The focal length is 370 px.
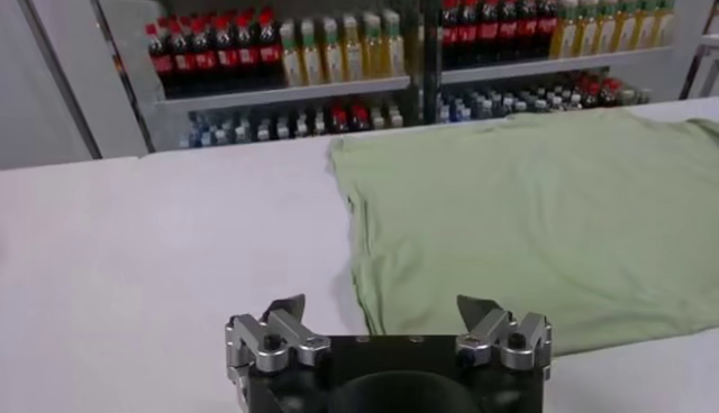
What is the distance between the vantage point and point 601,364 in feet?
0.902

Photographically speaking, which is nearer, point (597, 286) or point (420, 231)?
point (597, 286)

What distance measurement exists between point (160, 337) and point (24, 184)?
0.482 metres

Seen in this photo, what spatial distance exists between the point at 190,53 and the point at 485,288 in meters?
1.270

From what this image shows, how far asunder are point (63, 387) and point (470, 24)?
55.65 inches

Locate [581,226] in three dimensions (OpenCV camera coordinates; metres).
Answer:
(0.246, 0.015, 0.409)

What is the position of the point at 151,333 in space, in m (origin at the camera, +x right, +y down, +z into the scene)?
(-0.184, 0.107, 0.324)

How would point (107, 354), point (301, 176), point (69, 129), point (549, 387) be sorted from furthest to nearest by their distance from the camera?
point (69, 129) → point (301, 176) → point (107, 354) → point (549, 387)

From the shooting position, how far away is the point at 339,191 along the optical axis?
1.667ft

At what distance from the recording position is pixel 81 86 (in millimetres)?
1789

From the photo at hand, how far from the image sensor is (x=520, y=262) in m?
0.369

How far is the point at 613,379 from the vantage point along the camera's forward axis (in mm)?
265

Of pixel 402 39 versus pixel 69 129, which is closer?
pixel 402 39

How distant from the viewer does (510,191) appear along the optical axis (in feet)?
1.573

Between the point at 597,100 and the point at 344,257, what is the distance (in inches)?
59.35

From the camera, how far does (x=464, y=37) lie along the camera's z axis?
4.252 ft

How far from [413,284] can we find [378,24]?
45.34 inches

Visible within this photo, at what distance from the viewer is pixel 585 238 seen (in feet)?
1.281

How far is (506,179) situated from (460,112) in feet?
3.360

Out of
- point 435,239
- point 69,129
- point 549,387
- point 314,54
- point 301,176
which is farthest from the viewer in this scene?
point 69,129

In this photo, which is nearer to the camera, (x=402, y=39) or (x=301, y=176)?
(x=301, y=176)

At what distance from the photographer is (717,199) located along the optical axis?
0.435m

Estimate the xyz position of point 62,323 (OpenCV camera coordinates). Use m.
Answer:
(-0.276, 0.103, 0.341)
